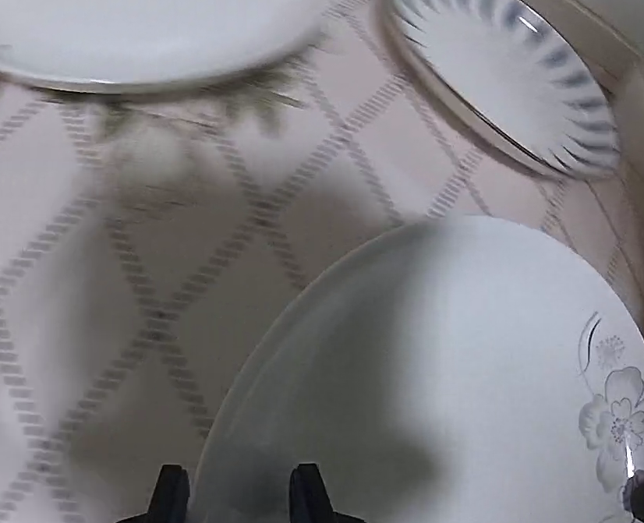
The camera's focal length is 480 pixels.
- the point at [355, 98] distance from viewpoint: 27.3 centimetres
- depth to the point at [398, 28]: 30.1 centimetres
- camera depth of the point at [166, 124]: 22.5 centimetres
- shallower of the point at [42, 472] and the point at [200, 15]: the point at [42, 472]
- dist the point at [599, 470] to the point at [166, 124]: 26.5 centimetres
- the point at [599, 470] depth: 18.3 centimetres
